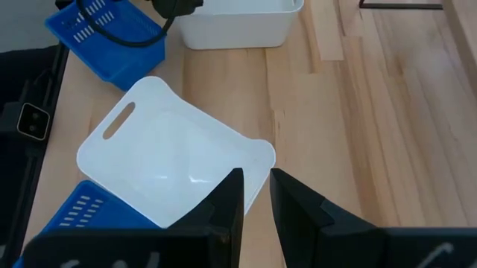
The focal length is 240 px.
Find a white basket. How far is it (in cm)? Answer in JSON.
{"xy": [232, 23], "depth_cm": 35.9}
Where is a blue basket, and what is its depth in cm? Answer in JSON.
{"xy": [121, 58], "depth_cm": 40.4}
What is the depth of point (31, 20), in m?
0.426
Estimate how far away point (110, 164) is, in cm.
32.0
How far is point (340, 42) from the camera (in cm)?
42.5
